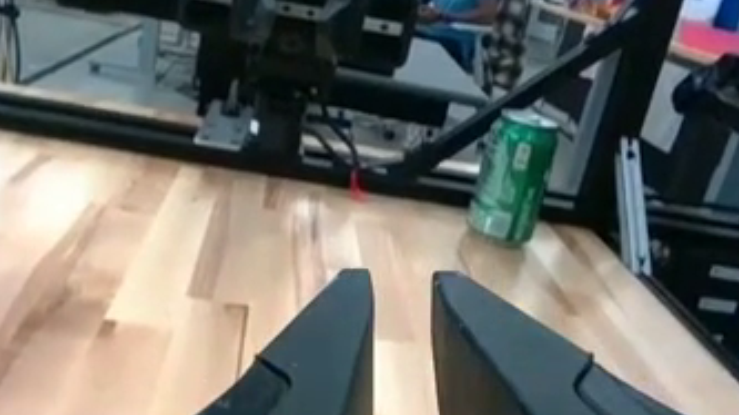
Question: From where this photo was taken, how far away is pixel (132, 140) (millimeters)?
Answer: approx. 739 millimeters

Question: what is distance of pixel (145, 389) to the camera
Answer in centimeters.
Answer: approx. 39.1 centimeters

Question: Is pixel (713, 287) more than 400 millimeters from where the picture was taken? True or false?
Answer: true

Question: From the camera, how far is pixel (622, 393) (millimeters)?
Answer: approx. 70 millimeters

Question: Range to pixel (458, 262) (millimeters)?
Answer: approx. 648 millimeters

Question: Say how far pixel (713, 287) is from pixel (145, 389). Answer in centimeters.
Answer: approx. 70.1 centimeters

